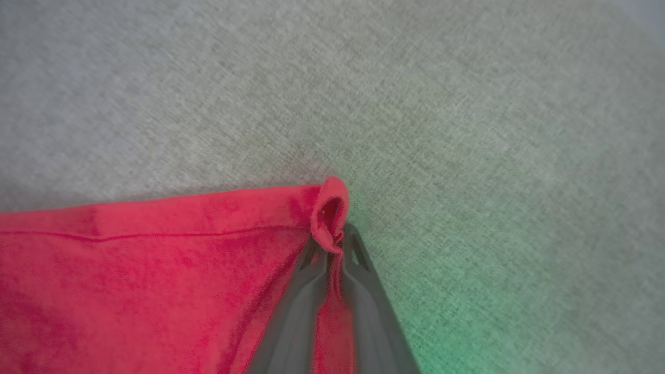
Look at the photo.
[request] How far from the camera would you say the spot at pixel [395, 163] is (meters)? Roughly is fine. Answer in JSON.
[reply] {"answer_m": 0.09}
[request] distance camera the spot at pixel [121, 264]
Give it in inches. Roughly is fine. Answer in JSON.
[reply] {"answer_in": 3}
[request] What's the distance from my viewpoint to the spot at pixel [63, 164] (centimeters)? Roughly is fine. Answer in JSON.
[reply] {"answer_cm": 8}
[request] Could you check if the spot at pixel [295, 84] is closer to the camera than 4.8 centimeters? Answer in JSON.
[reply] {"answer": false}
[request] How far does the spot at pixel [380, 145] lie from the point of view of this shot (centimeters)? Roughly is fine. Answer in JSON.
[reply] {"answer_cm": 9}
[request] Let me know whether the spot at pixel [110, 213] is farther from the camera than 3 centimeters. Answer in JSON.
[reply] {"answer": true}
